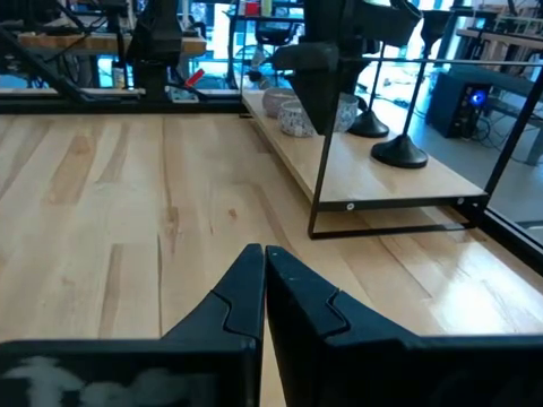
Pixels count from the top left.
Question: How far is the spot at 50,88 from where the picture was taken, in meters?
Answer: It's about 0.69 meters away.

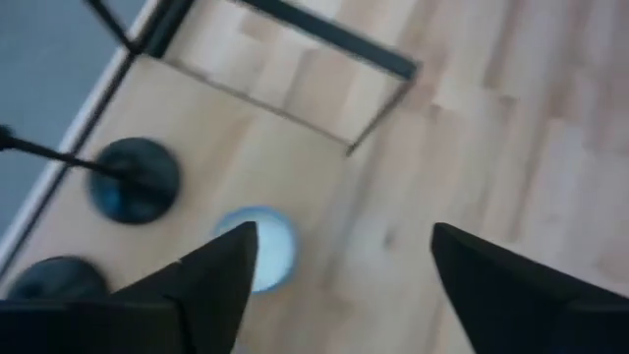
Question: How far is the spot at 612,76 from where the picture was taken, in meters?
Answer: It's about 0.33 meters away.

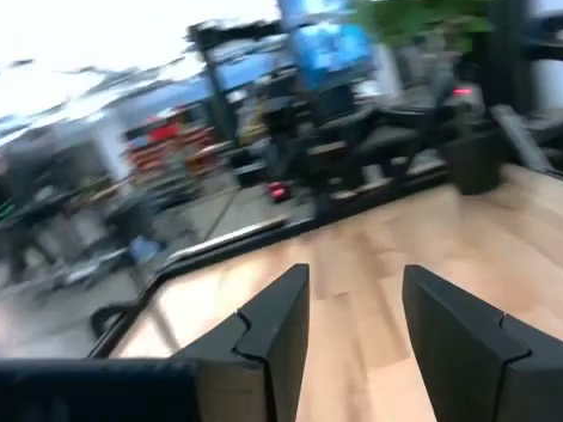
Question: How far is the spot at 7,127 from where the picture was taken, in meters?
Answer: It's about 3.35 meters away.

